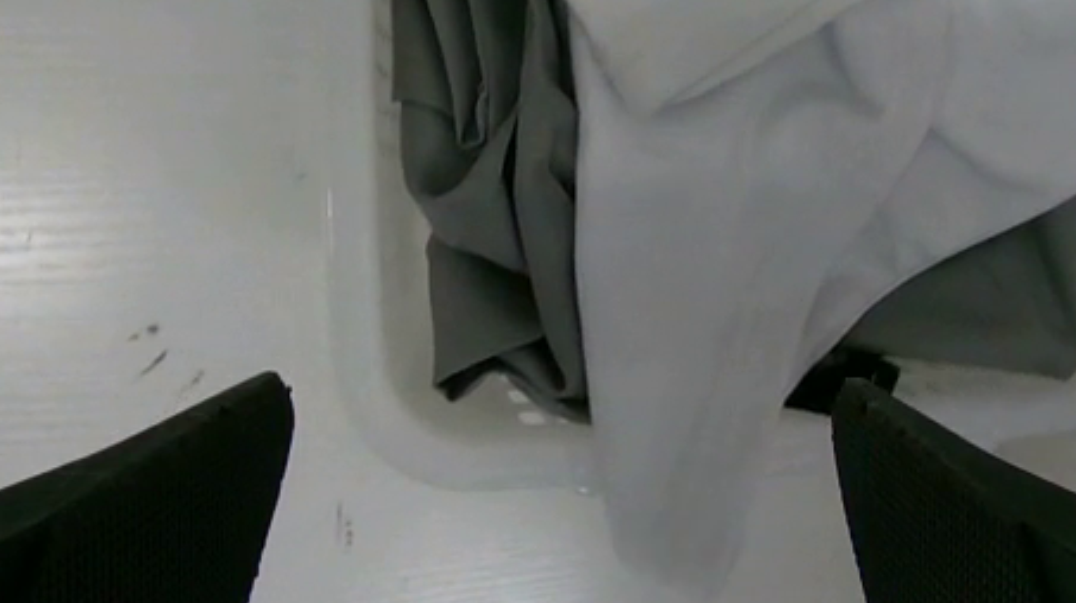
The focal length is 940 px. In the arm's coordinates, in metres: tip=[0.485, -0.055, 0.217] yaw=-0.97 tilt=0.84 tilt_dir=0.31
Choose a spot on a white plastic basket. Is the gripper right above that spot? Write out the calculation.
White plastic basket: pixel (366, 354)
Spot straight below the gripper: (454, 316)
Offset right in the image ≈ -0.024 m
Offset up in the image ≈ -0.007 m
Image right, in the arm's axes = (cos(yaw), sin(yaw)) = (cos(-0.97), sin(-0.97)) = (0.565, -0.825)
Image up, in the arm's axes = (-sin(yaw), cos(yaw)) = (0.825, 0.565)
Move = offset right × image right + offset up × image up = -0.024 × (0.565, -0.825) + (-0.007) × (0.825, 0.565) = (-0.019, 0.016) m
Target = tip + move = (0.485, -0.055) + (-0.019, 0.016) = (0.466, -0.039) m
Length of the move = √((-0.019)² + 0.016²) = 0.025 m
Lined up (within 0.02 m)? 0.025 ≥ 0.02, so no
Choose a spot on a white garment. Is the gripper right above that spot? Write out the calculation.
White garment: pixel (682, 426)
Spot straight below the gripper: (454, 316)
Offset right in the image ≈ 0.059 m
Offset up in the image ≈ -0.029 m
Image right, in the arm's axes = (cos(yaw), sin(yaw)) = (cos(-0.97), sin(-0.97)) = (0.565, -0.825)
Image up, in the arm's axes = (-sin(yaw), cos(yaw)) = (0.825, 0.565)
Move = offset right × image right + offset up × image up = 0.059 × (0.565, -0.825) + (-0.029) × (0.825, 0.565) = (0.009, -0.065) m
Target = tip + move = (0.485, -0.055) + (0.009, -0.065) = (0.494, -0.120) m
Length of the move = √(0.009² + (-0.065)²) = 0.066 m
Lined up (within 0.02 m)? 0.066 ≥ 0.02, so no
